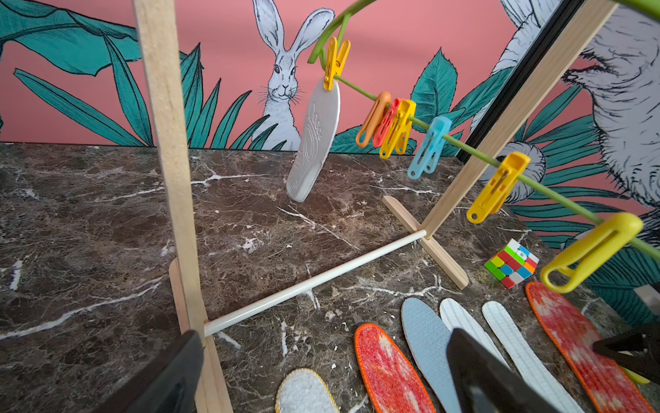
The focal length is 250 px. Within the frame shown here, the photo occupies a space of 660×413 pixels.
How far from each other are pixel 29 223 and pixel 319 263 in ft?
1.326

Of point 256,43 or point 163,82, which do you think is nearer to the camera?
point 163,82

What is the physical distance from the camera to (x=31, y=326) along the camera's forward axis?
259 mm

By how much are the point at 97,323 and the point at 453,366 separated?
36.3 cm

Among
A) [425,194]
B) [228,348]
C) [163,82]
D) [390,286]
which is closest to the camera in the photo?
[163,82]

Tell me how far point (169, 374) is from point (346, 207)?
1.506ft

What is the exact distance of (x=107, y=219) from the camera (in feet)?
1.182

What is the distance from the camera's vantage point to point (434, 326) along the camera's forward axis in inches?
15.46

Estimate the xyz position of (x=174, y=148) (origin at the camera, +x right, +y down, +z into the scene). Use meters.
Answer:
(-0.075, -0.026, 0.117)

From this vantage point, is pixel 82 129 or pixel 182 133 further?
pixel 82 129

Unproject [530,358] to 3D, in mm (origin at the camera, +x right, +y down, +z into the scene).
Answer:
(312, 221, 407)

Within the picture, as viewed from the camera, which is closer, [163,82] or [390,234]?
[163,82]

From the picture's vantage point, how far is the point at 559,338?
44.6 cm

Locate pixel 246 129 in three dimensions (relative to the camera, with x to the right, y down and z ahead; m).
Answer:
(-0.193, -0.166, 0.565)

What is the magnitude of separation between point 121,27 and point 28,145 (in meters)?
0.246

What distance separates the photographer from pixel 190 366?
0.289 ft

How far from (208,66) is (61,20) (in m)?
0.203

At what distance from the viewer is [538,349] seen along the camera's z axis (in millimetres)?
426

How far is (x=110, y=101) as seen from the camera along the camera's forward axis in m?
0.439

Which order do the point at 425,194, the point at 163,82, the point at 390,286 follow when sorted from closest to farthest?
the point at 163,82 → the point at 390,286 → the point at 425,194

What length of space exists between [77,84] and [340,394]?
0.607 meters

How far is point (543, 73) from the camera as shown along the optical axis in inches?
12.80

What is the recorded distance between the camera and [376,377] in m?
0.317
